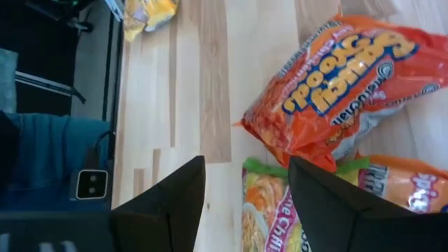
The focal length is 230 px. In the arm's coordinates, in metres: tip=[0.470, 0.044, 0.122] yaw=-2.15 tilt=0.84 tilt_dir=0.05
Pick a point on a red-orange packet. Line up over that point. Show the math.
Red-orange packet: pixel (369, 64)
Spot straight below the gripper: (311, 179)
Gap right in the picture: about 0.059 m
Gap up in the picture: about 0.065 m
Picture right, in the arm's axes = (cos(yaw), sin(yaw)) = (cos(-2.15), sin(-2.15)) = (-0.547, -0.837)
Picture up, in the arm's axes = (-sin(yaw), cos(yaw)) = (0.837, -0.547)
Move = gap right * picture right + gap up * picture up = 0.059 * (-0.547, -0.837) + 0.065 * (0.837, -0.547) = (0.022, -0.085) m
Target = tip + move = (0.470, 0.044) + (0.022, -0.085) = (0.492, -0.041) m
Distance to move = sqrt(0.022^2 + (-0.085)^2) = 0.088 m
Lined up before moving (within 0.02 m)? 0.088 >= 0.02, so no
